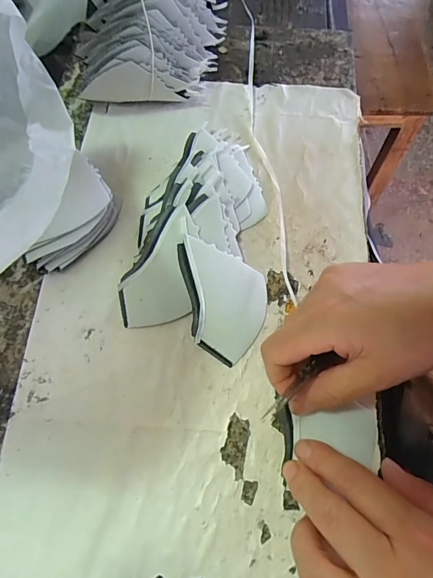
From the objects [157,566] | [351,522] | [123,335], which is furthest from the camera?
[123,335]

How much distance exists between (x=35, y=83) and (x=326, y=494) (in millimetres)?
313

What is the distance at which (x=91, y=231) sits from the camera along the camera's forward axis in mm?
305

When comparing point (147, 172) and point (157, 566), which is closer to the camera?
point (157, 566)

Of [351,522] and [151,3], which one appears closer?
[351,522]

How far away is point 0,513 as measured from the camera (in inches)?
9.61

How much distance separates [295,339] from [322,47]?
0.347m

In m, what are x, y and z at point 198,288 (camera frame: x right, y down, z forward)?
(-0.013, 0.000, 0.289)

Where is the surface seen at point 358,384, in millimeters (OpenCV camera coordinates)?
(82, 55, 226)

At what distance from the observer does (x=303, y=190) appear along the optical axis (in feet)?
1.125

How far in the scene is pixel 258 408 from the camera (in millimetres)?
269

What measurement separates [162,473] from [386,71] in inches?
32.55

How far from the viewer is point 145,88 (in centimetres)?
35.5

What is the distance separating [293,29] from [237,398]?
1.307 feet

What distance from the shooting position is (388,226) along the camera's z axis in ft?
3.946

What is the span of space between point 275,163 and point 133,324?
0.623 feet

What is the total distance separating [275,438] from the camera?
0.858 ft

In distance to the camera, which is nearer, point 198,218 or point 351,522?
point 351,522

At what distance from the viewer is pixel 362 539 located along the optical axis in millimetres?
191

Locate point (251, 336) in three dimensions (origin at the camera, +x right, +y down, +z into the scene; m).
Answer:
(0.025, 0.035, 0.287)

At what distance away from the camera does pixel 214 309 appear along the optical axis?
0.946 feet

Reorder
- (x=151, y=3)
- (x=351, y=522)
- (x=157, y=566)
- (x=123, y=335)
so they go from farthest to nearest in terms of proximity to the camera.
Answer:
(x=151, y=3) → (x=123, y=335) → (x=157, y=566) → (x=351, y=522)

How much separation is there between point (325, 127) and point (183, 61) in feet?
0.470
